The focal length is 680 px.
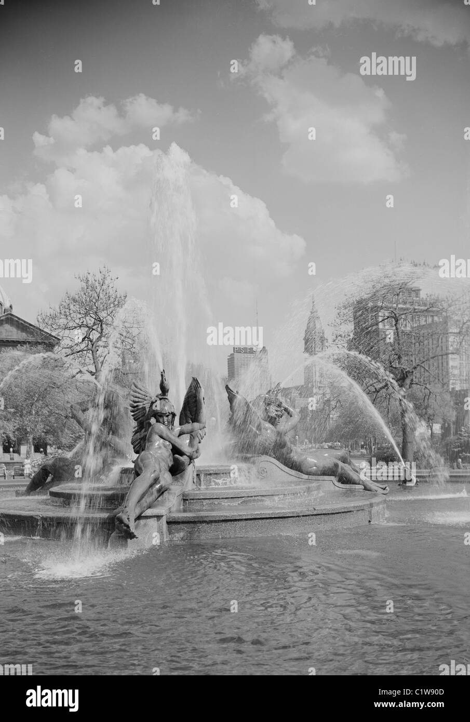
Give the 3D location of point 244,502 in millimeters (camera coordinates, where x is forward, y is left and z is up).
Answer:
(12141, -168, -2530)

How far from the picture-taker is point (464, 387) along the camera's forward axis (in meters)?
46.1

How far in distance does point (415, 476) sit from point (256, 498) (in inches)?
590

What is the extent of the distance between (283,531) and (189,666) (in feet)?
19.1

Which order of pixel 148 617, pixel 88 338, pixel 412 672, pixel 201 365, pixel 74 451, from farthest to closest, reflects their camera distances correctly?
pixel 88 338 > pixel 201 365 > pixel 74 451 > pixel 148 617 > pixel 412 672

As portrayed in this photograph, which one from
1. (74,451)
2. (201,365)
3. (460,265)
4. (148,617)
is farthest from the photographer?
(460,265)

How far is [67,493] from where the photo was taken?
12.6 m

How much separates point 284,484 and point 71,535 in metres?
4.54

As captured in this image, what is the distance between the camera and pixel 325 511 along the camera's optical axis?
38.7ft

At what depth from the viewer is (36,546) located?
10633 millimetres

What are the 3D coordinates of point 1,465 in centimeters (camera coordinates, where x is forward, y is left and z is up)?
(4119, 1423, -637)

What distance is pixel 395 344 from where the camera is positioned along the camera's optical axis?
31250 mm

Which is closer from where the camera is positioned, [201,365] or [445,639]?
[445,639]

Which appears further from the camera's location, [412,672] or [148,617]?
[148,617]

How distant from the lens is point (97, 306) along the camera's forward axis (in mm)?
34531

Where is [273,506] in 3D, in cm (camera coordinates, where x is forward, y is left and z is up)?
(1212, -70, -260)

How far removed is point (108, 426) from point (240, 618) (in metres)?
10.2

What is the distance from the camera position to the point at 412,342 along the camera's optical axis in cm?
3247

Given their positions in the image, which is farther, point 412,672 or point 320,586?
point 320,586

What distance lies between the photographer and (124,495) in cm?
1191

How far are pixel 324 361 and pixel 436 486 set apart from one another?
898 centimetres

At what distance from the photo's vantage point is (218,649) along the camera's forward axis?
5926 mm

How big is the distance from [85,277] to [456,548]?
96.8 ft
